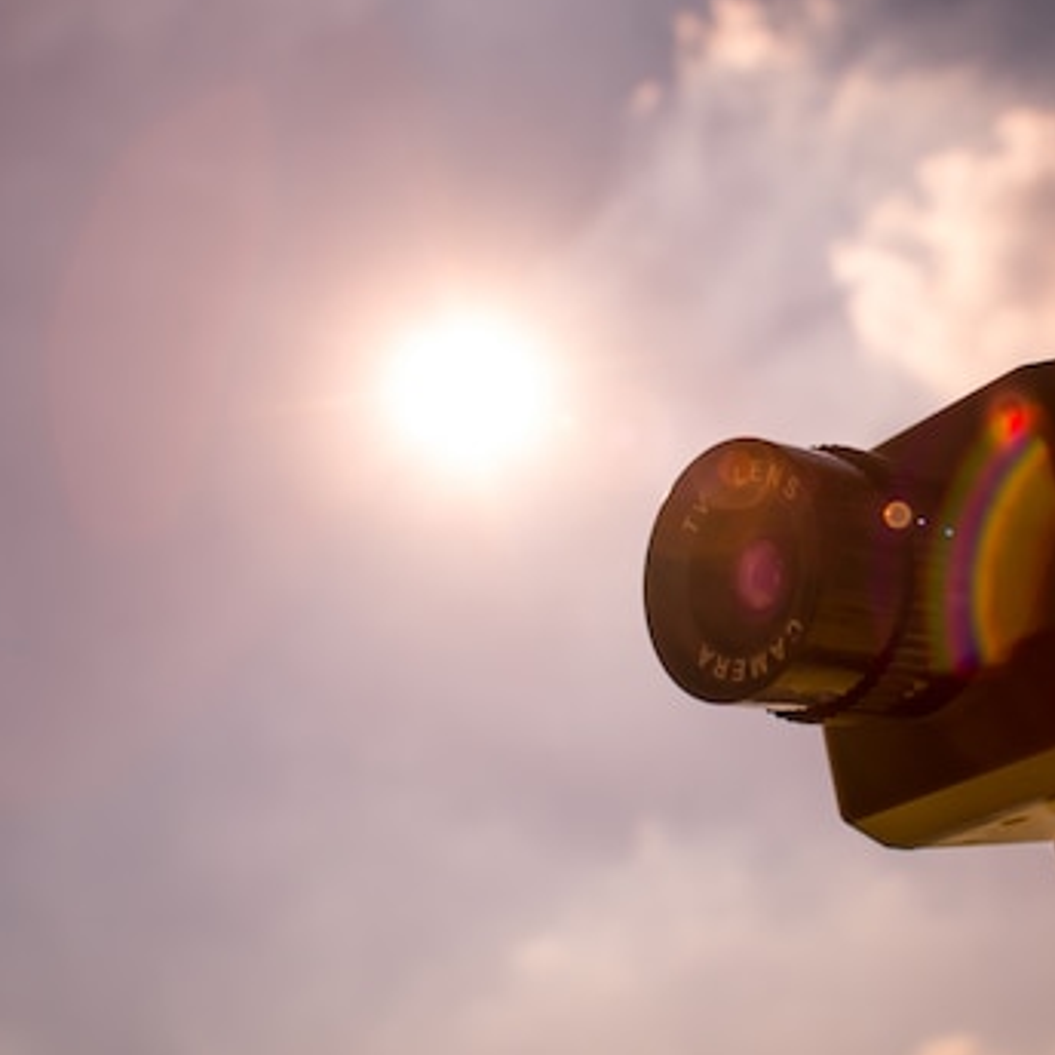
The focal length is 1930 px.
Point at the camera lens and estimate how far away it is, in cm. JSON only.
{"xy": [777, 575], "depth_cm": 30.0}
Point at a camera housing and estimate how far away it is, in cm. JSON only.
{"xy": [1050, 611], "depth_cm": 29.9}
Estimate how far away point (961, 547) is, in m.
0.307
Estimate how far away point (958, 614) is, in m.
0.304
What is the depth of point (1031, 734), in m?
0.295
